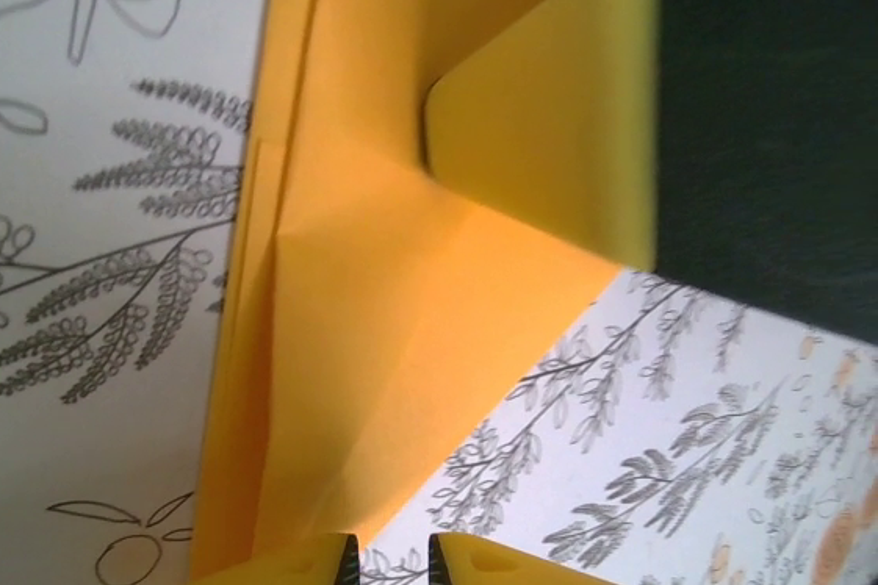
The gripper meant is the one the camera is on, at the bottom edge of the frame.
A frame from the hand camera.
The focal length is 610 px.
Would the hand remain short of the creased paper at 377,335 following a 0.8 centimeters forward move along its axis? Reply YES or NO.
YES.

